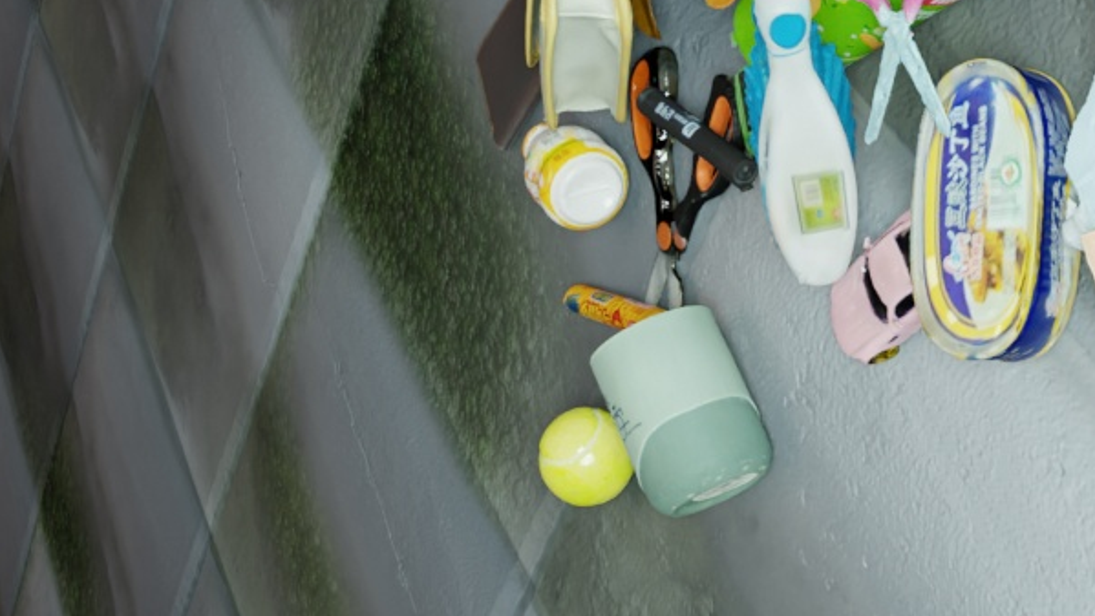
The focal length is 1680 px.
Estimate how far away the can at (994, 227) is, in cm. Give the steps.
Edge pixels: (996, 59), (994, 359)
True size ≈ 14.7 cm
Size in pixels = sqrt((996 - 994)^2 + (359 - 59)^2) = 300 px
Depth = focal length * true size / size in pixels = 1680 * 14.7 / 300 = 82.3 cm
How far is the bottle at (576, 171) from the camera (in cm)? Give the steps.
Edge pixels: (575, 125), (575, 231)
True size ≈ 7.4 cm
Size in pixels = 231 - 125 = 106 px
Depth = focal length * true size / size in pixels = 1680 * 7.4 / 106 = 117.3 cm
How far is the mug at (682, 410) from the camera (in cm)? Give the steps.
Edge pixels: (645, 318), (719, 504)
True size ≈ 12.3 cm
Size in pixels = sqrt((719 - 645)^2 + (504 - 318)^2) = 200 px
Depth = focal length * true size / size in pixels = 1680 * 12.3 / 200 = 103.3 cm
